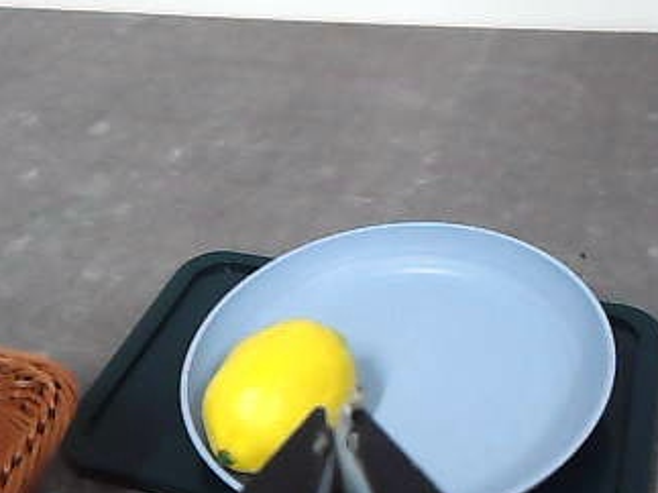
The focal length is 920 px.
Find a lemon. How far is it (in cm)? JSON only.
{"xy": [292, 367], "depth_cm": 38.7}
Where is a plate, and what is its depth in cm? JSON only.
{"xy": [481, 347], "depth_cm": 44.6}
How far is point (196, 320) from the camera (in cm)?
50.1
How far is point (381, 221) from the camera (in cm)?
56.3
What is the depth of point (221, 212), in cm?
59.1
